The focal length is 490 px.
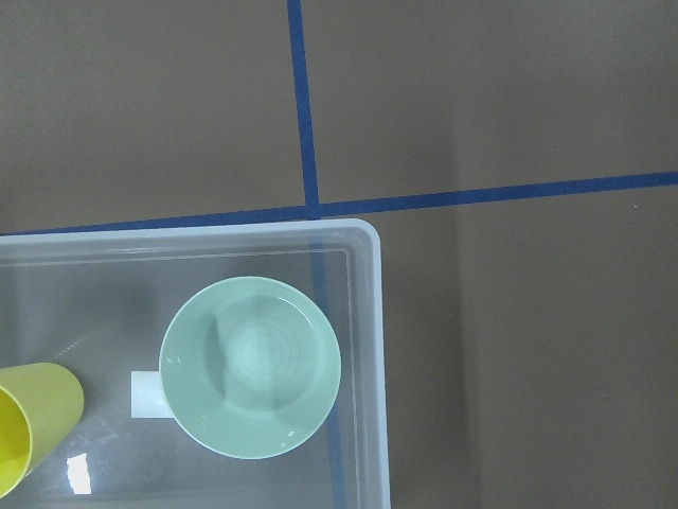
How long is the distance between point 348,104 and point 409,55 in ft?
0.19

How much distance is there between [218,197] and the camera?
36.9 cm

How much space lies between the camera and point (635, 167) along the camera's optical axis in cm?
36.9

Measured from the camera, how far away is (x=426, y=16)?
1.206ft

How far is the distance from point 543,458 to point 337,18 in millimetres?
366

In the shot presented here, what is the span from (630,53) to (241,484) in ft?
1.44

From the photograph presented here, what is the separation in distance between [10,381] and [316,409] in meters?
0.20

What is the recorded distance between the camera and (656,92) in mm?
369

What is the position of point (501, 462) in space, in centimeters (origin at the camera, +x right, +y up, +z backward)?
(12.3, -15.6, -37.3)

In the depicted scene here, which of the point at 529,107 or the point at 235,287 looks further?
the point at 529,107

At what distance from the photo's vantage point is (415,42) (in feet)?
1.21

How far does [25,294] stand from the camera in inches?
14.55

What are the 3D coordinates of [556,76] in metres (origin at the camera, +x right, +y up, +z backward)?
(0.163, 0.135, -0.368)

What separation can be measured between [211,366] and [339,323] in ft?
0.33

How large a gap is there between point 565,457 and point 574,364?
7.1 cm

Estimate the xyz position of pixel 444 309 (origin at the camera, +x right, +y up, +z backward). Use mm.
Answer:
(79, -39, -371)

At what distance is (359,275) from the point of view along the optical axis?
1.211 ft

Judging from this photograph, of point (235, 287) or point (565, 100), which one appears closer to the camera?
point (235, 287)

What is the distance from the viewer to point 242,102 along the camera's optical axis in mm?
368

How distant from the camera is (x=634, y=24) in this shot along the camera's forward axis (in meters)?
0.37
